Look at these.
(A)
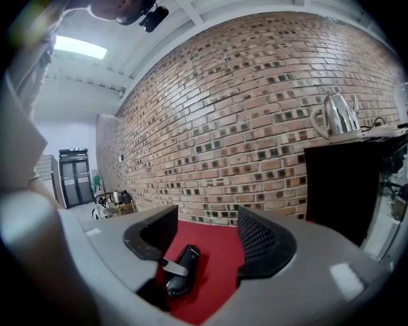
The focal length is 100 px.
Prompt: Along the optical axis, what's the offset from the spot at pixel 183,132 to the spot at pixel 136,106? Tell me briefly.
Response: About 12.9 in further away.

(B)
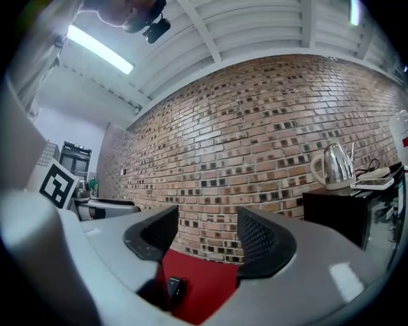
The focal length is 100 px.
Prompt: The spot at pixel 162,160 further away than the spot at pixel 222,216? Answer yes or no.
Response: Yes

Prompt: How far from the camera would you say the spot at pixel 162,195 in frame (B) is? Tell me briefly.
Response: Approximately 32.8 in.

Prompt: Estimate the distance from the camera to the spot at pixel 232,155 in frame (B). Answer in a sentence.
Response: Its depth is about 24.8 in.

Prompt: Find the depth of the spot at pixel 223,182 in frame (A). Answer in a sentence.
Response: That's 23.4 in.

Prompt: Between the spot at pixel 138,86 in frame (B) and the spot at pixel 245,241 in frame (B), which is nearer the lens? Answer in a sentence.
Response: The spot at pixel 245,241 in frame (B) is closest.

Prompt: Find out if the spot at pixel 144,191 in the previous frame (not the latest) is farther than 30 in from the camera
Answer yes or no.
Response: Yes

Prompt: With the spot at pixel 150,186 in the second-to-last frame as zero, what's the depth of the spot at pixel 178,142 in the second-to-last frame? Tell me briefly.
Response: Around -9.4 in, I think.

